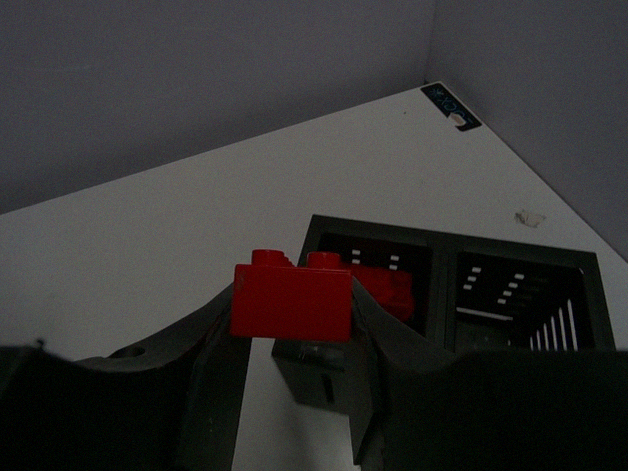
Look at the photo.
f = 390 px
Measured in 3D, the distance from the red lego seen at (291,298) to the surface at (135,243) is 15.5 inches.
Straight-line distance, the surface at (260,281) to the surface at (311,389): 7.4 inches.
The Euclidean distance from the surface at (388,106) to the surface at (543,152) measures 8.4 inches.
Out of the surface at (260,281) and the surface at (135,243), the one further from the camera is the surface at (135,243).
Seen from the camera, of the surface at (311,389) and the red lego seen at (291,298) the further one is the surface at (311,389).
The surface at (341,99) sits 23.2 inches from the camera.
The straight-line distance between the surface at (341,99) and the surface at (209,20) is 8.8 inches.
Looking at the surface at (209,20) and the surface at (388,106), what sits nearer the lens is the surface at (209,20).
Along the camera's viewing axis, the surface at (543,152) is 17.4 inches out.
